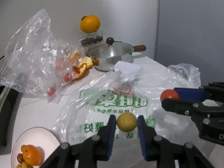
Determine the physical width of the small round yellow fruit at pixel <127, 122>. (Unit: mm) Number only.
24

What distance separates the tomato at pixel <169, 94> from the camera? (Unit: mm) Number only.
138

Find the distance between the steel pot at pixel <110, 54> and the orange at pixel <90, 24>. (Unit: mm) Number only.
195

